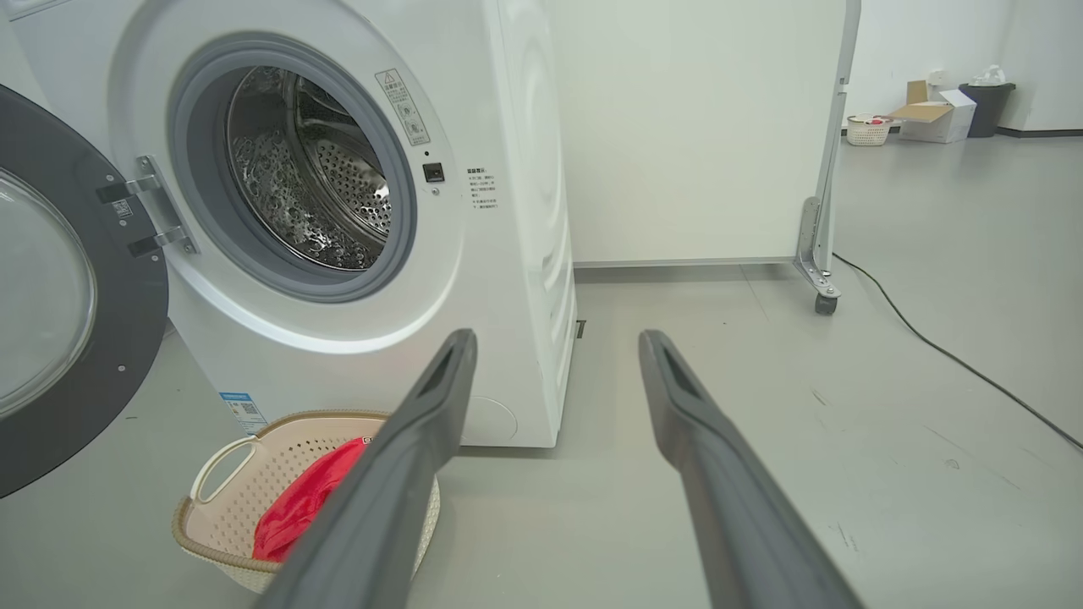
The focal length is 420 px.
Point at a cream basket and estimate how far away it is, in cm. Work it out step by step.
Position in the image: (219, 508)
Endpoints: (209, 562), (317, 411)
Apparent size = sqrt((317 - 209)**2 + (562 - 411)**2) = 186 px
Physical size ~ 21.9 cm
Distance from the camera = focal length * physical size / apparent size = 420 * 21.9 / 186 = 49.5 cm
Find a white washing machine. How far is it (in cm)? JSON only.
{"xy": [524, 169], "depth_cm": 47.6}
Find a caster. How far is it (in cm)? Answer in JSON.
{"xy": [826, 305], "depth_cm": 89.5}
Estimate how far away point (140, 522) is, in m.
0.632
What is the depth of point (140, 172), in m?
0.505
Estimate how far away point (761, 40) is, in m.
0.796
